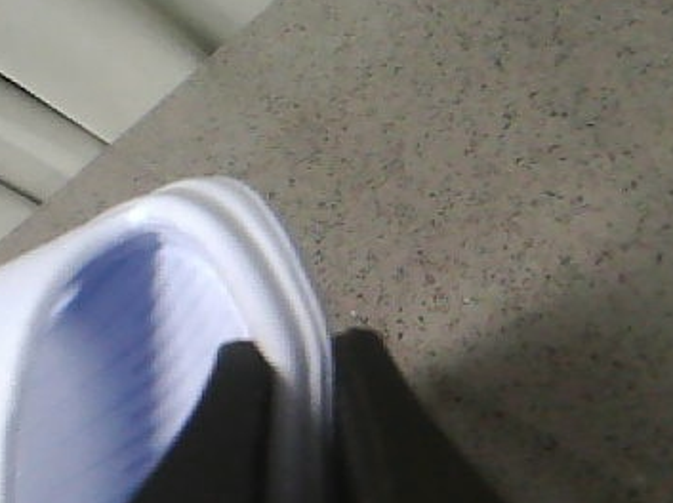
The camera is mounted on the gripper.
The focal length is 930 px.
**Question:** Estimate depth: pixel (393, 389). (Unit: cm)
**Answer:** around 9.9 centimeters

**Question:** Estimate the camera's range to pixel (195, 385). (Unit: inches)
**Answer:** around 5.1 inches

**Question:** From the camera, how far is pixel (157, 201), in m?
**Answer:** around 0.132 meters

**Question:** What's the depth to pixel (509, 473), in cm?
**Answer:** around 30.7 centimeters

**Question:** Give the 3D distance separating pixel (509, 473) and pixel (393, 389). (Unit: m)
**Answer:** around 0.220 meters

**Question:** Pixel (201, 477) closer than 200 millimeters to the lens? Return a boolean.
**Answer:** true

